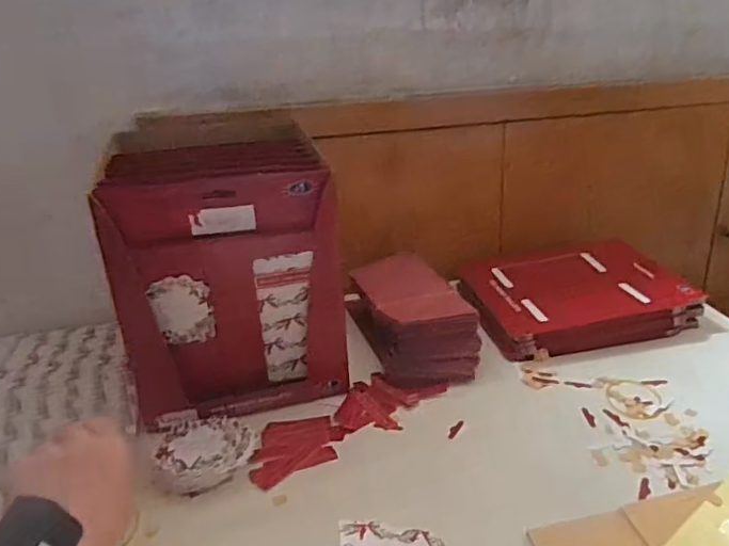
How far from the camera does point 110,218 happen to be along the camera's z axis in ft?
1.691

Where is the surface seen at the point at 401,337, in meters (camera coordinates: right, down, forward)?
(0.041, 0.069, 0.645)

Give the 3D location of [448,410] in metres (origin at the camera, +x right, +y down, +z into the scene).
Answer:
(0.085, 0.138, 0.603)

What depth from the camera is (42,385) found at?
679 mm

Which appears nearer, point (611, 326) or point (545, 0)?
point (611, 326)

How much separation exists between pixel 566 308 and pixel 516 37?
0.376 m

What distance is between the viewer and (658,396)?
0.605m

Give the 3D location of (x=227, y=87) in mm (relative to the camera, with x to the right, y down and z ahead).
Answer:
(-165, -225, 749)

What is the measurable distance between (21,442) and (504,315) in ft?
1.679

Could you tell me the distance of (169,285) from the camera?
552 mm

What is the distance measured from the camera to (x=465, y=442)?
566mm

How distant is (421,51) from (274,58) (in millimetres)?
186

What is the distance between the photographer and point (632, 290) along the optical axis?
73.4 cm

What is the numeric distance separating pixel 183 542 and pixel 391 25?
0.611m

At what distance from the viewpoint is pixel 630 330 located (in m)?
0.696

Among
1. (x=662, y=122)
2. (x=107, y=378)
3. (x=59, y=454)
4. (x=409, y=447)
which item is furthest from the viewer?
(x=662, y=122)

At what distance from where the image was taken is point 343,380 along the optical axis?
633 millimetres

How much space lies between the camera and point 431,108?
81.0 cm

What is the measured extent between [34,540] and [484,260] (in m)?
0.681

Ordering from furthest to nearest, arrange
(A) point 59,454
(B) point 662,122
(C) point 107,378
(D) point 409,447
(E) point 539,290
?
(B) point 662,122
(E) point 539,290
(C) point 107,378
(D) point 409,447
(A) point 59,454

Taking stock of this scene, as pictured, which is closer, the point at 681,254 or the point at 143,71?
the point at 143,71

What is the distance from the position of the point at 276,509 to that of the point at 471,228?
50.3cm

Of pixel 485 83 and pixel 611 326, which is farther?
pixel 485 83
